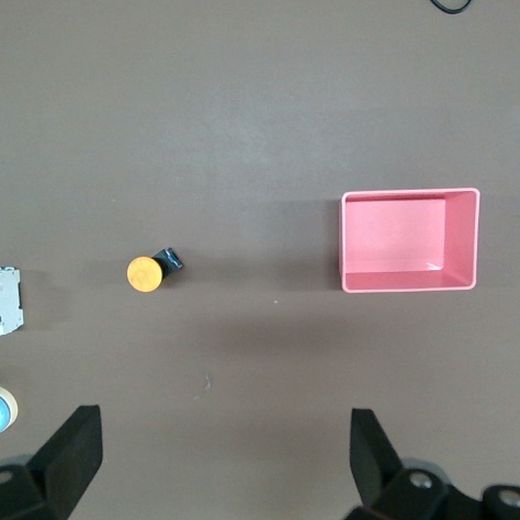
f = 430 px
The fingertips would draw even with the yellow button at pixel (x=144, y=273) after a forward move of 29.7 cm.
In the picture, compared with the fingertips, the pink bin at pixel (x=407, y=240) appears higher.
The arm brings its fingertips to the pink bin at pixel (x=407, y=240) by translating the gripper 19.7 cm right, 4.8 cm up and 36.1 cm forward.
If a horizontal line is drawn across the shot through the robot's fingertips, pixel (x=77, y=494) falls below it.
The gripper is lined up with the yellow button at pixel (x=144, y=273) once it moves 10.9 cm left and 1.6 cm up.
